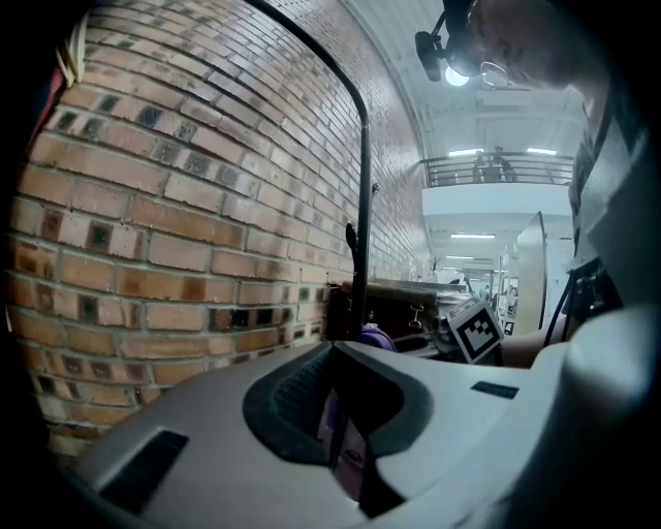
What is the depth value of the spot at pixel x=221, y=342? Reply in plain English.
The distance from the camera to the spot at pixel x=221, y=342 comes out to 0.289 metres.
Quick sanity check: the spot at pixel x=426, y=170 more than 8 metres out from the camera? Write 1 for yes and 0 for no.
0
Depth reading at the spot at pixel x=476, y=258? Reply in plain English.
The photo places the spot at pixel x=476, y=258 at a depth of 4.189 metres.
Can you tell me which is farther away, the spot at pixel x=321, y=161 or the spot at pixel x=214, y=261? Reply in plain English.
Between the spot at pixel x=321, y=161 and the spot at pixel x=214, y=261, the more distant from the lens is the spot at pixel x=321, y=161.
